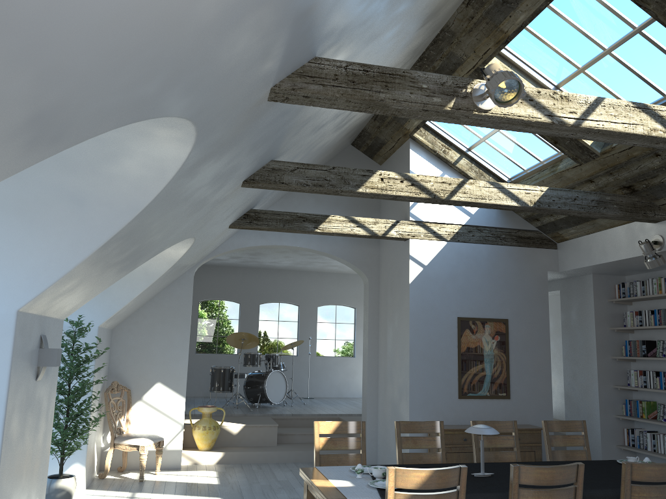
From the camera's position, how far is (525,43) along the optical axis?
5695mm

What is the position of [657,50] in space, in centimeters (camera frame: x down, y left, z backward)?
(-171, -279, -495)

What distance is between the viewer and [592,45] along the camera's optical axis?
5283 millimetres

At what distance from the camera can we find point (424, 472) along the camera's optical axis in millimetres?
3122

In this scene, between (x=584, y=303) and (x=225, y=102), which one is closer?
(x=225, y=102)

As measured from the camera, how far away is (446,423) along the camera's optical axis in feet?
24.0

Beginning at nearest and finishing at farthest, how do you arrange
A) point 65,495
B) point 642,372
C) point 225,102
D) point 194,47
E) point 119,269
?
point 194,47 < point 225,102 < point 119,269 < point 65,495 < point 642,372

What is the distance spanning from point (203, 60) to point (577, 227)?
20.9ft

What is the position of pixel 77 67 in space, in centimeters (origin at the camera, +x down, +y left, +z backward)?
(-54, 76, -171)

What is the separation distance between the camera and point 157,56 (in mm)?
2009

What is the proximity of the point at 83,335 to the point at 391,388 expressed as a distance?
159 inches

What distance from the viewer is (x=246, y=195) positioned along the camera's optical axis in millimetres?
6040

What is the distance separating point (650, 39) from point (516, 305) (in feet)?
12.7

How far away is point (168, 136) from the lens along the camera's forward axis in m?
3.10

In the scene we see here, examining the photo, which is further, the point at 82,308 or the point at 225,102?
the point at 82,308

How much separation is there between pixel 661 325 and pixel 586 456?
109 inches

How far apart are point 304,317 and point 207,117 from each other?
1091 centimetres

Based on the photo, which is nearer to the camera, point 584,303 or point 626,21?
point 626,21

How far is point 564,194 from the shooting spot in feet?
19.6

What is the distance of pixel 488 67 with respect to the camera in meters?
3.49

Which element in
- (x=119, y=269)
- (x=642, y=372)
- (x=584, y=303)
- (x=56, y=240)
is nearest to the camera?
(x=56, y=240)

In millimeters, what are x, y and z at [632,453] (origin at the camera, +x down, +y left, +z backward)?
(2785, -4092, -7879)

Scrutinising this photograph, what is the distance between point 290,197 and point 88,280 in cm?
468
